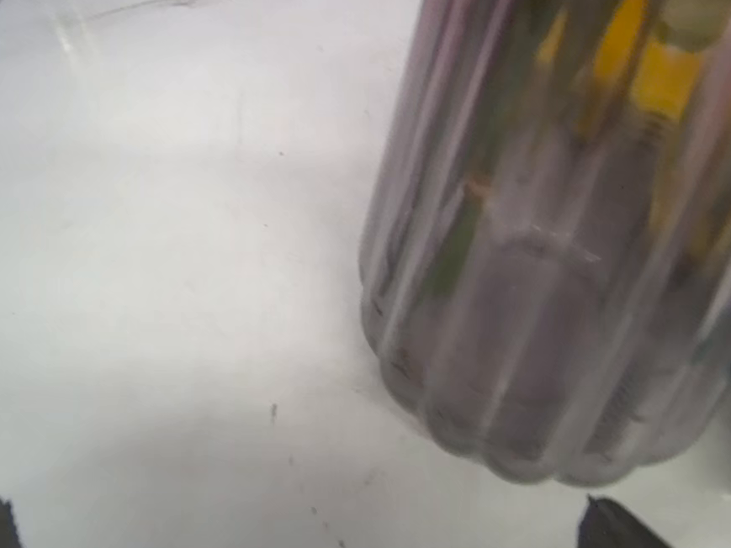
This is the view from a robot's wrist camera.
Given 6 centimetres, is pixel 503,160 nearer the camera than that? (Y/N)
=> N
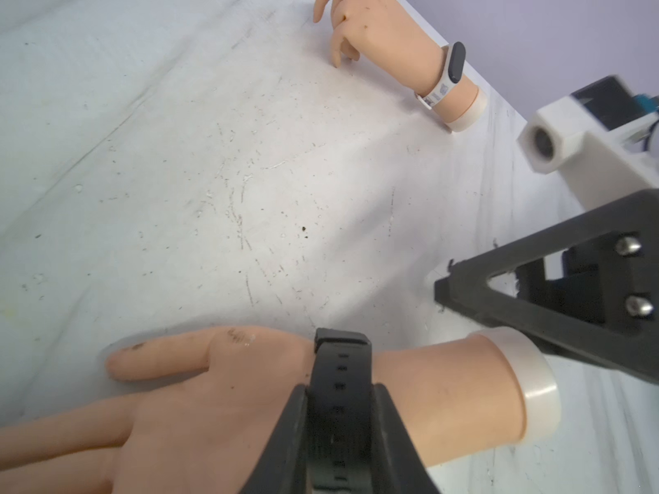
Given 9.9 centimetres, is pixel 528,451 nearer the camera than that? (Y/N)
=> N
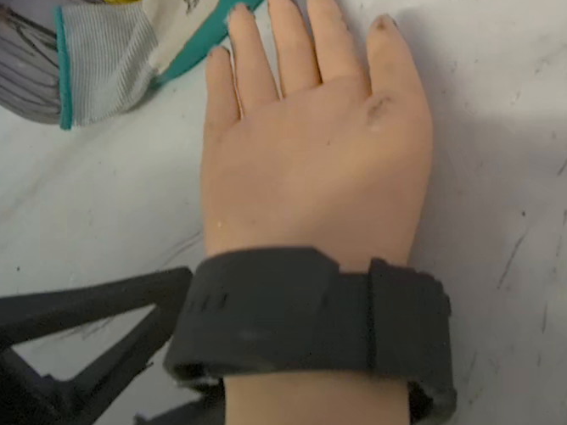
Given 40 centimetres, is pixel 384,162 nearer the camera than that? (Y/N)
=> Y
